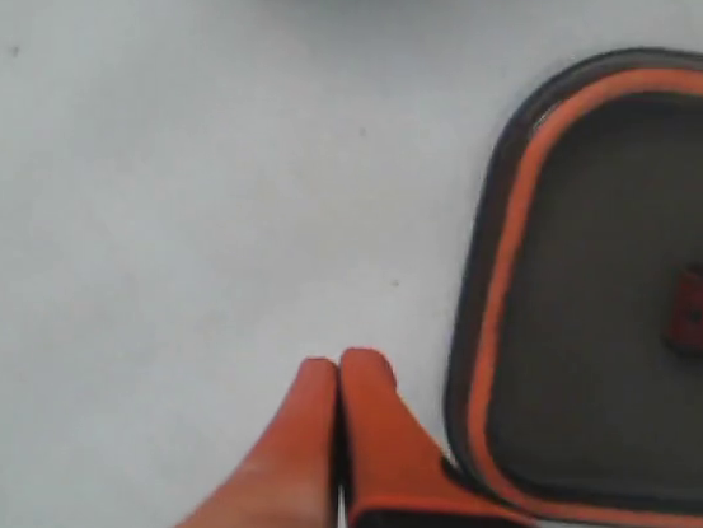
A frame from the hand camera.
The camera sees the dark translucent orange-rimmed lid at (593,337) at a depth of 21.8 centimetres.
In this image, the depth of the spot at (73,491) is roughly 22.5 centimetres.
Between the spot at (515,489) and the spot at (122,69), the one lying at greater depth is the spot at (515,489).
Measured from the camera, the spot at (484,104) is 19.4 centimetres away.
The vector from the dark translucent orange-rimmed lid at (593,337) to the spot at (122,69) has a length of 17.6 centimetres.
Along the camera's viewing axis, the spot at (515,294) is 21.3 centimetres out.
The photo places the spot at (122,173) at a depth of 19.5 centimetres.
